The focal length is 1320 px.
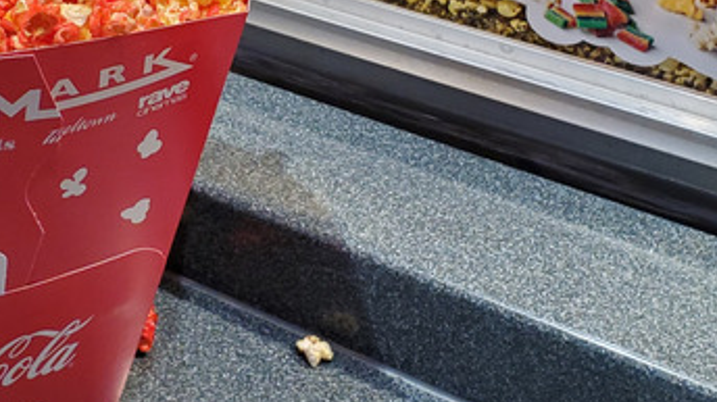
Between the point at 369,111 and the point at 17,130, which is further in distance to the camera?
the point at 369,111

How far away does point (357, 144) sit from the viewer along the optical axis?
1204 mm

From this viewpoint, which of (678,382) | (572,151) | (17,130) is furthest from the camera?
(572,151)

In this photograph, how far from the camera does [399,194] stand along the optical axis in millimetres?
1136

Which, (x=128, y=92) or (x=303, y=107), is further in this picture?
(x=303, y=107)

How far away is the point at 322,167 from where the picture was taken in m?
1.16

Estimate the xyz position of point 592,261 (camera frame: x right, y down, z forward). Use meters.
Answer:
(0.19, 0.05, 1.08)

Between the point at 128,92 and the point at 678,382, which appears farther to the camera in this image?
the point at 678,382

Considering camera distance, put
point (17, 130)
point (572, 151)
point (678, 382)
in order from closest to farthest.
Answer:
point (17, 130)
point (678, 382)
point (572, 151)

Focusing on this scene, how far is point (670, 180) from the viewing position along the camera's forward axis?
112cm

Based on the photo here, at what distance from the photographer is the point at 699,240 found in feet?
3.70

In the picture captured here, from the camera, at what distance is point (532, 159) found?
1181mm

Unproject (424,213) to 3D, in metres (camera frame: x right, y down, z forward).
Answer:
(0.05, 0.01, 1.11)

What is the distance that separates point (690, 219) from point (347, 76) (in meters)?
0.33

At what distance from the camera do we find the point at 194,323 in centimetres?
111

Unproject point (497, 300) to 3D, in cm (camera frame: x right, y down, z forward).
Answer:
(10, 8, 102)

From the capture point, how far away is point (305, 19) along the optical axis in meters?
1.24

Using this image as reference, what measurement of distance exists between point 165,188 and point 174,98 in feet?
0.25

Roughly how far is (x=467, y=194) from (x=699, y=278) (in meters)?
0.20

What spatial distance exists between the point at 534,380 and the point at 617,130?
0.23m

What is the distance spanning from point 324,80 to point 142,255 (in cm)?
43

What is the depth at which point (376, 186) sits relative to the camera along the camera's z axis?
3.75 ft

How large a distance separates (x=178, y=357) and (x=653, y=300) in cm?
38
